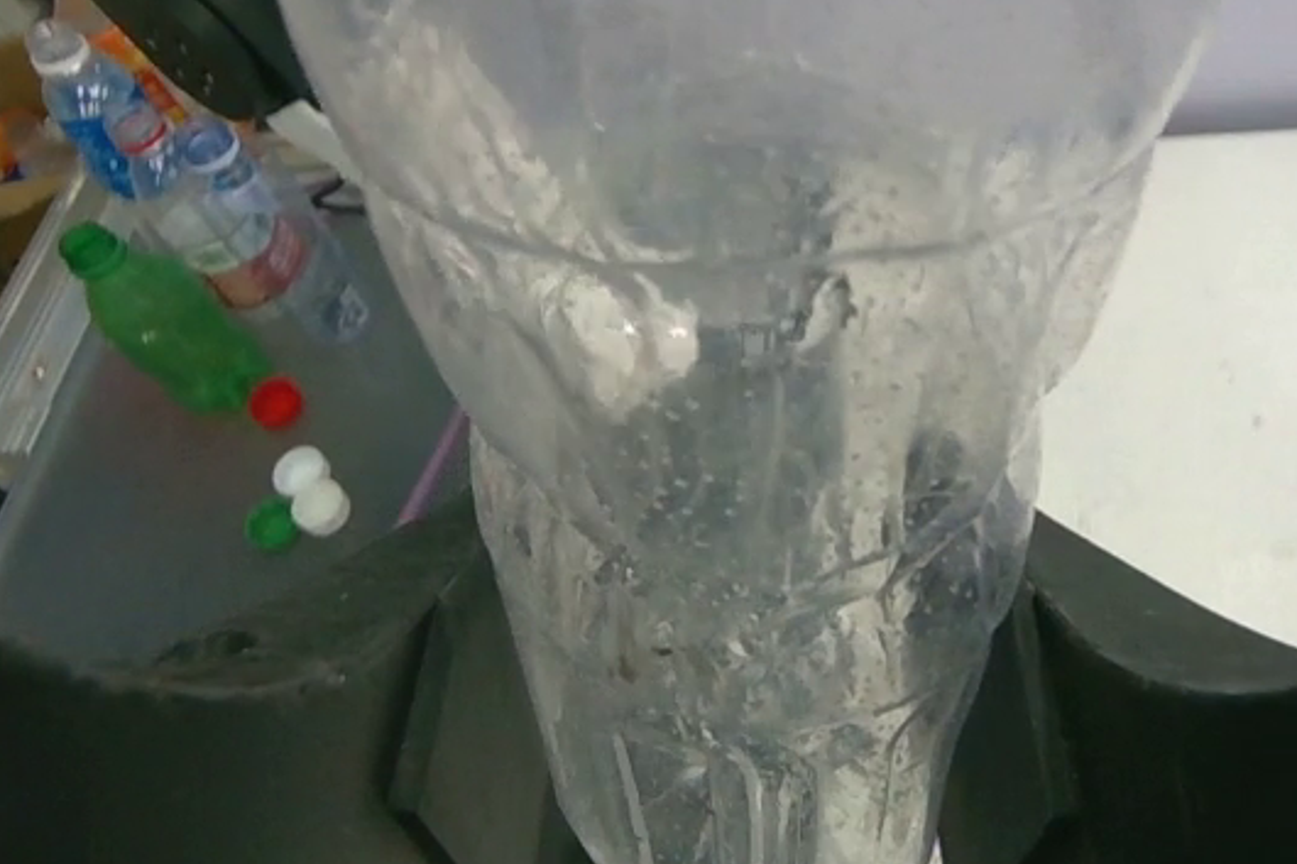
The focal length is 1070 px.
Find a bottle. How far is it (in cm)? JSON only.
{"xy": [155, 307], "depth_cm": 63.1}
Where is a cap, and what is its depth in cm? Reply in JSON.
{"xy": [277, 397], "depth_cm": 69.1}
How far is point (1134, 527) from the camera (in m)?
0.580
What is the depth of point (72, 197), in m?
0.854
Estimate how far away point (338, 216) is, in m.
0.781
